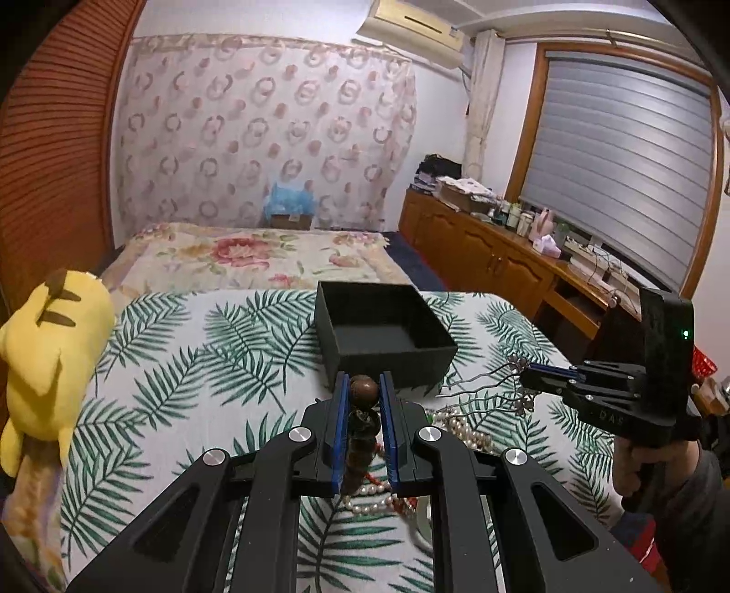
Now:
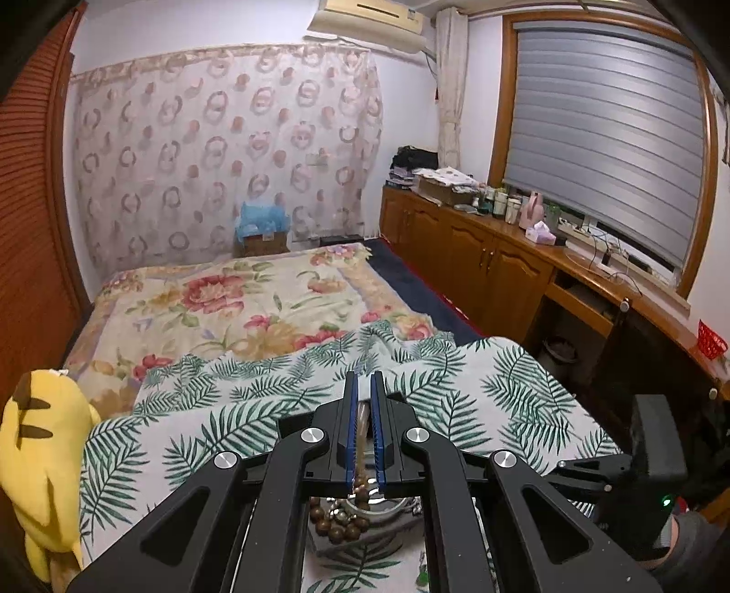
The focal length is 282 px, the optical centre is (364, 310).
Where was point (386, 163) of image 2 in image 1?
[412, 167]
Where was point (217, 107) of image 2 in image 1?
[264, 91]
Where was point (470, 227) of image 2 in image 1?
[482, 233]
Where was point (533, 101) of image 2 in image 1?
[555, 125]
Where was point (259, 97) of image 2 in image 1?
[304, 88]
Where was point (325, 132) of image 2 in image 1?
[360, 130]
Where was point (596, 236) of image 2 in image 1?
[599, 256]
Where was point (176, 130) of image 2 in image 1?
[222, 105]
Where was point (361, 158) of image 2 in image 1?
[390, 159]
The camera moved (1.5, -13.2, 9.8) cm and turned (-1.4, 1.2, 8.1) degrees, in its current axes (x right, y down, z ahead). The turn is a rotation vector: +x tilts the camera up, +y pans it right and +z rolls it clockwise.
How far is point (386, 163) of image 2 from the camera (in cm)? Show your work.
Same point in image 1: (412, 167)
Lens distortion: too large to triangulate
Depth by eye ≈ 204.0 cm
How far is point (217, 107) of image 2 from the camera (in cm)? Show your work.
Same point in image 1: (264, 91)
Lens distortion: too large to triangulate
Depth by eye ≈ 127.5 cm
